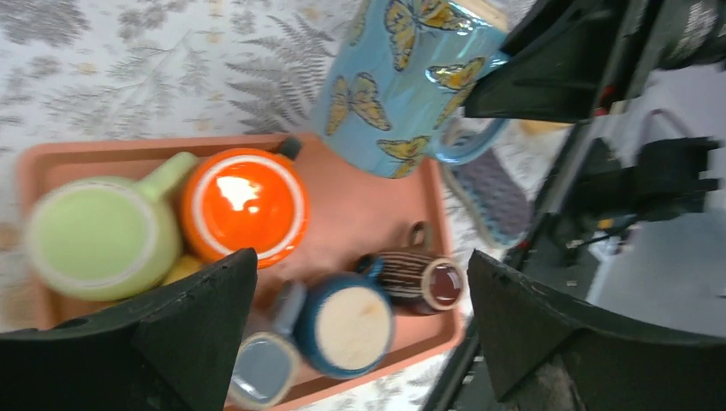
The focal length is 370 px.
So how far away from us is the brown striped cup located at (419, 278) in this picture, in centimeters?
That's 29.1 centimeters.

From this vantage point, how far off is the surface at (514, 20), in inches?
The surface at (514, 20) sits about 20.7 inches away.

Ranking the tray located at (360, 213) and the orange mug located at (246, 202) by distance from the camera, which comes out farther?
The tray, I'd say.

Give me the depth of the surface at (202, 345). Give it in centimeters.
Estimated at 10.0 centimeters.

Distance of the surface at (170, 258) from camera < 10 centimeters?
nope

